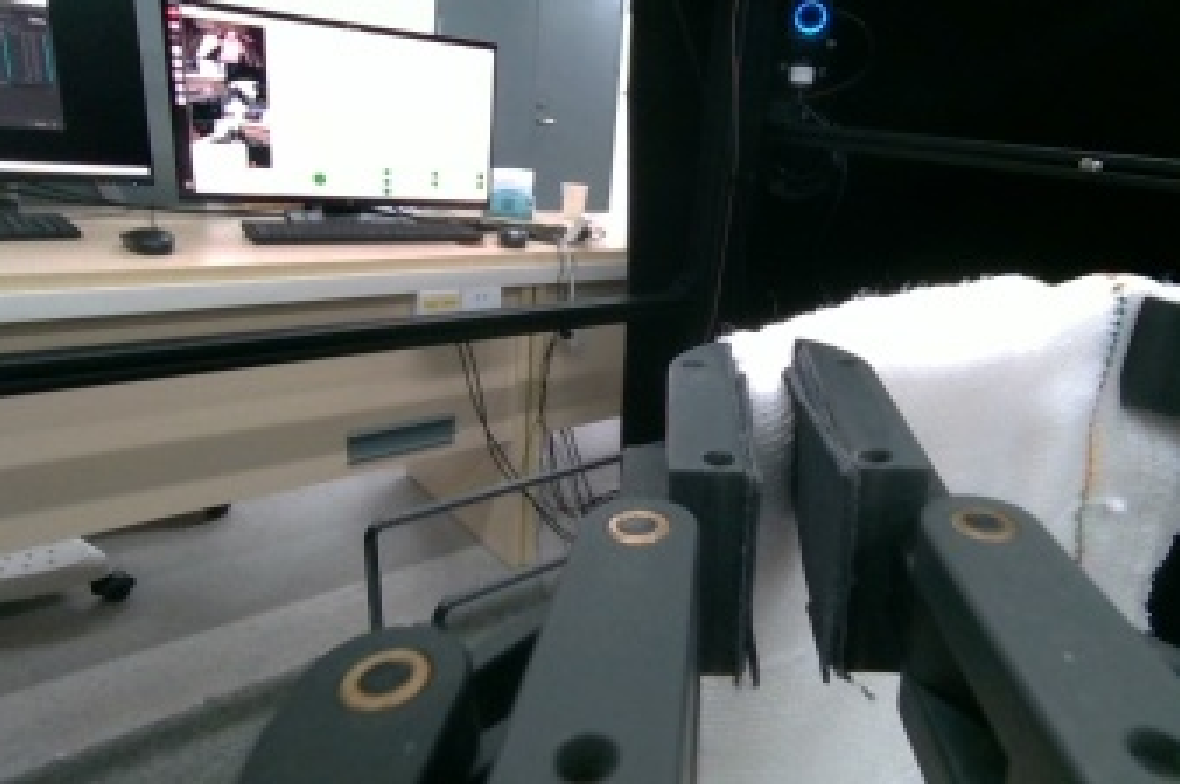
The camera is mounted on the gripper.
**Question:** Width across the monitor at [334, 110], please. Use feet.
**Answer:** 1.2

